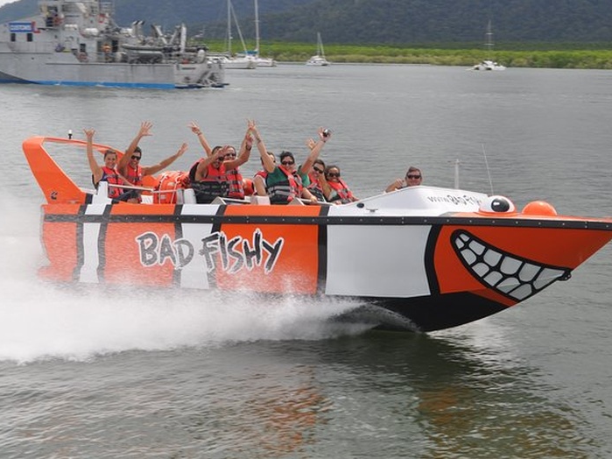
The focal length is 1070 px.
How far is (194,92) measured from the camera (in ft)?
237

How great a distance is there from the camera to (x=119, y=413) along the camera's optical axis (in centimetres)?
927

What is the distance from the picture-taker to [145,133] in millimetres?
12287

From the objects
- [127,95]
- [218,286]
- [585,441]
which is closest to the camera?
[585,441]

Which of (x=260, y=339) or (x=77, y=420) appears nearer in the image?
(x=77, y=420)

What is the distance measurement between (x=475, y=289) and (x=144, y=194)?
423 centimetres

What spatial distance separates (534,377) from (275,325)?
267cm

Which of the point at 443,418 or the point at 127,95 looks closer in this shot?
the point at 443,418

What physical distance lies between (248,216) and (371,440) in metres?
2.87

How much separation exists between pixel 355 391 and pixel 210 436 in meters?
1.69

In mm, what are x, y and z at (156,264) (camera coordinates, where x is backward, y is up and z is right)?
(-11183, -362, -1567)

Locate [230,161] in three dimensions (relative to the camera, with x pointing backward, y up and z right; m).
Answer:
(-11.96, 0.76, -0.84)

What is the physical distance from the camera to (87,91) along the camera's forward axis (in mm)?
69489

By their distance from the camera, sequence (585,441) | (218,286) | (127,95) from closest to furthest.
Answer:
(585,441) → (218,286) → (127,95)

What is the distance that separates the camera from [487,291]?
34.0 feet

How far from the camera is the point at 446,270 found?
33.6 feet

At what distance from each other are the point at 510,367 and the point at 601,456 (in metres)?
2.16

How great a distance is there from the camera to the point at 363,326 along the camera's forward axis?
37.0 ft

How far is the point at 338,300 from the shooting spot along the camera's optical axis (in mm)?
10688

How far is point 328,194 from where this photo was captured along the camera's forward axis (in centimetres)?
1231

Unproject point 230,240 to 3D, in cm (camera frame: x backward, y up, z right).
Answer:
(-1080, -11, -76)

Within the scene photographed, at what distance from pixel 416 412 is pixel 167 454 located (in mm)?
2315
